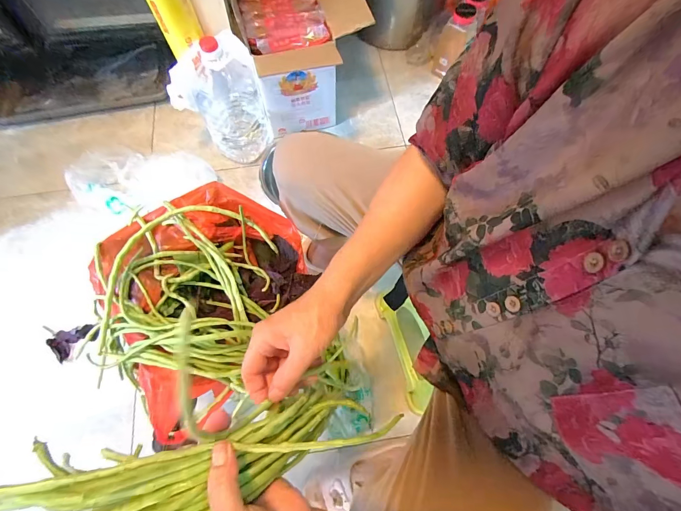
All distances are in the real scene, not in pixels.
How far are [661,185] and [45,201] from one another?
51.75 inches

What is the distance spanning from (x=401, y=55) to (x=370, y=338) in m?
0.991

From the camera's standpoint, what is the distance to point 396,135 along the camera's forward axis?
3.414ft

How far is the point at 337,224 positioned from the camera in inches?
20.62

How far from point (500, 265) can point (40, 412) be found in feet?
3.499

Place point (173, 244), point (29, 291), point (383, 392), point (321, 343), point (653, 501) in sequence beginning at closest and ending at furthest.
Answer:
1. point (653, 501)
2. point (321, 343)
3. point (173, 244)
4. point (383, 392)
5. point (29, 291)

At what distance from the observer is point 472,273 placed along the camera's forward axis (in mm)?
284

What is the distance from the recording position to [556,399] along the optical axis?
0.233m

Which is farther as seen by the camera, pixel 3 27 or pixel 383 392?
pixel 3 27

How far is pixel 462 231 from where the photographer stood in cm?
27.4

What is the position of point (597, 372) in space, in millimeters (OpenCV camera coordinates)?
(164, 75, 212)

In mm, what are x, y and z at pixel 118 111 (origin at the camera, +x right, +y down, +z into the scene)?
(-730, -474, 1094)

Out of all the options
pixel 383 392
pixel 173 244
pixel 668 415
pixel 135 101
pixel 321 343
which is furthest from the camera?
pixel 135 101

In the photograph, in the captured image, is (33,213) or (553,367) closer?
(553,367)

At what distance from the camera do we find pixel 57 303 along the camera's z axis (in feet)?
2.872

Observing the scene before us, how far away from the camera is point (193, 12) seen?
79.5 cm

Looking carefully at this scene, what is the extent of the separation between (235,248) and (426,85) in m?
0.894

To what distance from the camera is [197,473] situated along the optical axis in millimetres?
237

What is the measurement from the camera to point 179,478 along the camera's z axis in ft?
0.761

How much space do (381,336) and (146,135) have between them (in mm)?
919

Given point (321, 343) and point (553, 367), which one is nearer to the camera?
point (553, 367)

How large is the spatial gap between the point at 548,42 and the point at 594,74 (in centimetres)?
4.8

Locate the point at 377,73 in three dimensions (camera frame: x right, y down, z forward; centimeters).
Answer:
(12.7, -62.1, 113.4)
